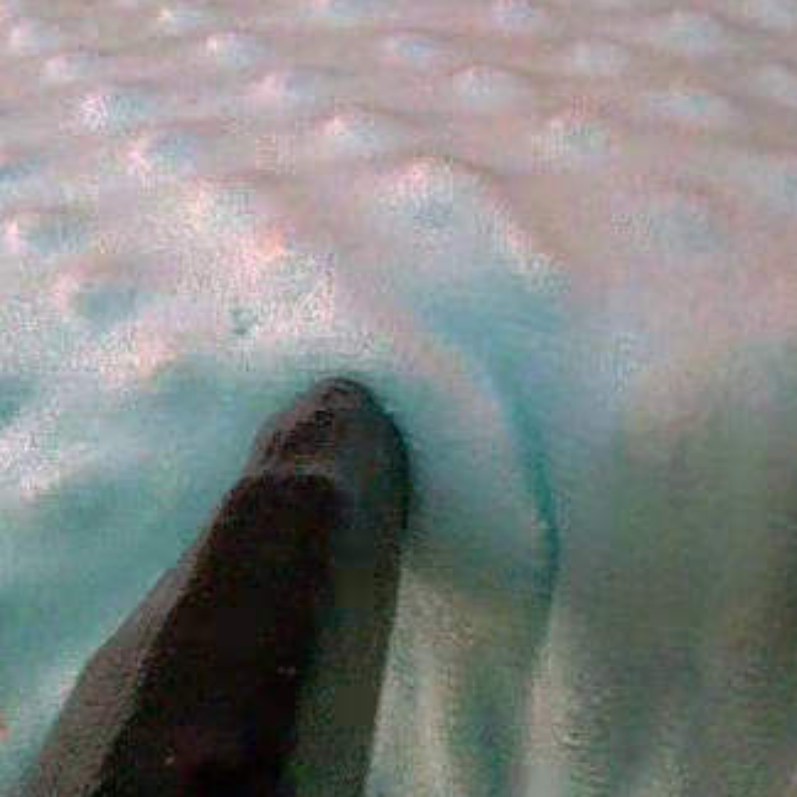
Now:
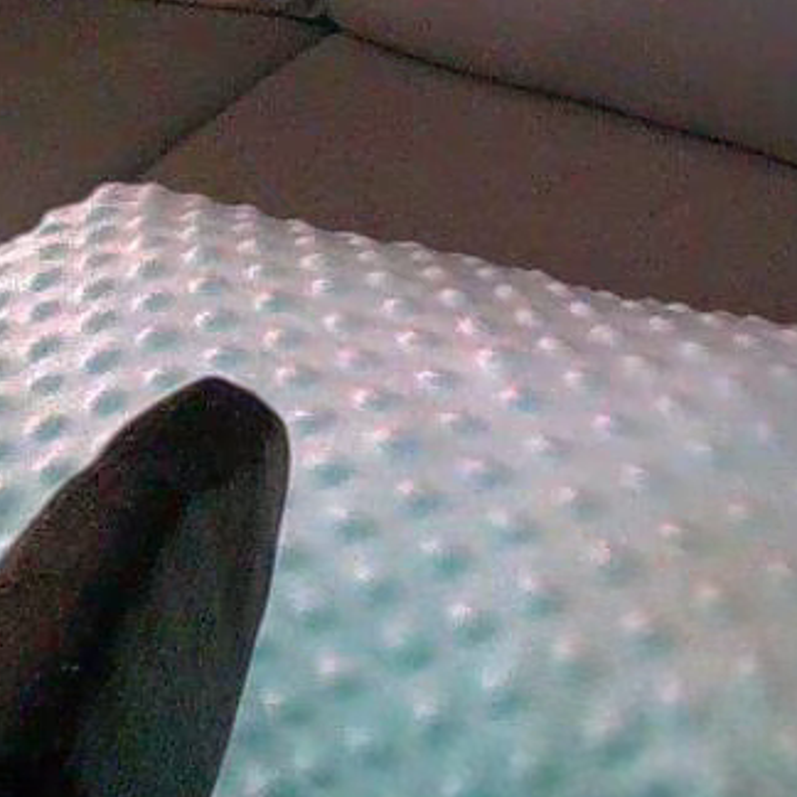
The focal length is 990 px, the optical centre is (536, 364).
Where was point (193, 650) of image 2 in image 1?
on the gripper
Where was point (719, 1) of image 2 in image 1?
out of view
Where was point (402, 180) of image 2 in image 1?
hidden
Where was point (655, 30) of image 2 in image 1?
out of view
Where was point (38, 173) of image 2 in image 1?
out of view
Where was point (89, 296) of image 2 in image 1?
out of view
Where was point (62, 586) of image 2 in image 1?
on the gripper
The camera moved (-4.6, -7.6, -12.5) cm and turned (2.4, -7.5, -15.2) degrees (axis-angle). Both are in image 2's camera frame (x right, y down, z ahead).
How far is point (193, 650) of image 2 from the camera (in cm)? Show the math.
In image 1: it moves with the camera, so can't triangulate
Depth ≈ 7.5 cm
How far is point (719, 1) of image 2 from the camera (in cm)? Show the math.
In image 1: out of view, so can't triangulate
Depth ≈ 49.7 cm
